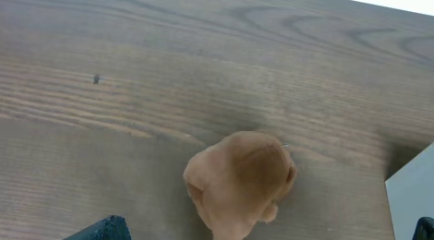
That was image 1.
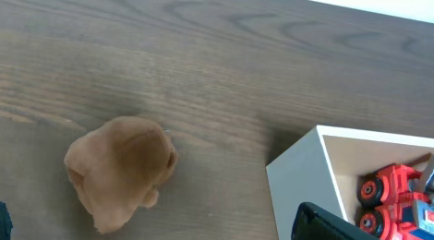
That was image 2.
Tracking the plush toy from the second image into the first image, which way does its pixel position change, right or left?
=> Right.
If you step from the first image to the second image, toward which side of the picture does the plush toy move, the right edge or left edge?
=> Left edge.
